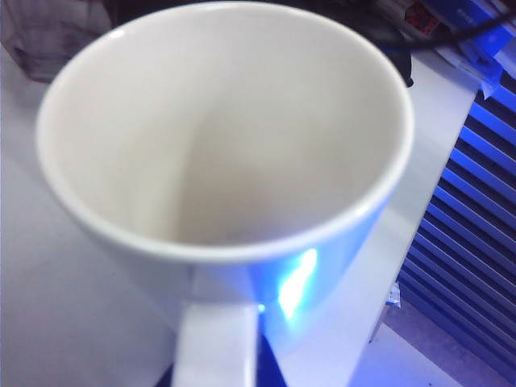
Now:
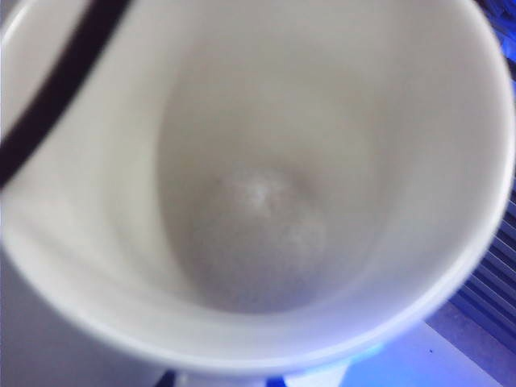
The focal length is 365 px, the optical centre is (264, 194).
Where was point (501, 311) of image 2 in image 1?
[498, 341]
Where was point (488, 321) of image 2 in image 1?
[486, 352]
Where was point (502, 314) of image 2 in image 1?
[499, 345]
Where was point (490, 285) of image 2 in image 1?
[486, 315]
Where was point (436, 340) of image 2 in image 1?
[435, 373]
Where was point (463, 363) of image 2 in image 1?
out of view
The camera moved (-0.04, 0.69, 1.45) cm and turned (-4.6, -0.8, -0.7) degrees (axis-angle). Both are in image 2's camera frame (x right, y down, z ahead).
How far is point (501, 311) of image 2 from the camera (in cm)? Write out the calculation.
Same point in image 1: (498, 341)
Lens distortion: small
With the camera's turn undone = (498, 341) rotated by (4.6, 0.8, 0.7) degrees = (497, 312)
Shift in x = 497 − 501 = -4 px, too small to triangulate
Depth by eye ≈ 97.8 cm
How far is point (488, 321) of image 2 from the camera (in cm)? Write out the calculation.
Same point in image 1: (486, 352)
Lens distortion: small
With the camera's turn undone = (486, 352) rotated by (4.6, 0.8, 0.7) degrees = (484, 322)
Shift in x = 484 − 488 = -4 px, too small to triangulate
Depth by eye ≈ 102.7 cm
